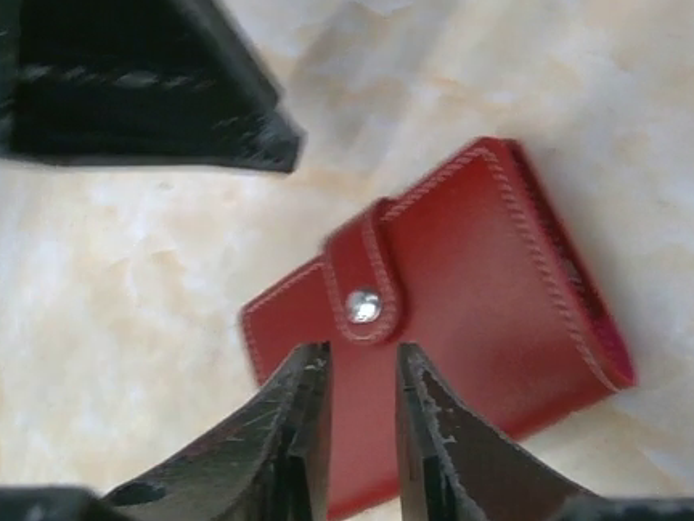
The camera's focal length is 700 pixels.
Operator: I need the actual distance from the point at (x=503, y=58) to the point at (x=657, y=184), not the on-screen one. Roughly is fine.
Robot: Approximately 6cm
Operator: How much distance separates the camera from the point at (x=447, y=174)? Roughly is fine.
Robot: Approximately 19cm
Operator: whether the point at (x=2, y=319) is farther from the viewer than the point at (x=306, y=438)
Robot: Yes
Operator: Guess how far the point at (x=365, y=261) is from the lens. Roughly is fine.
Robot: Approximately 20cm
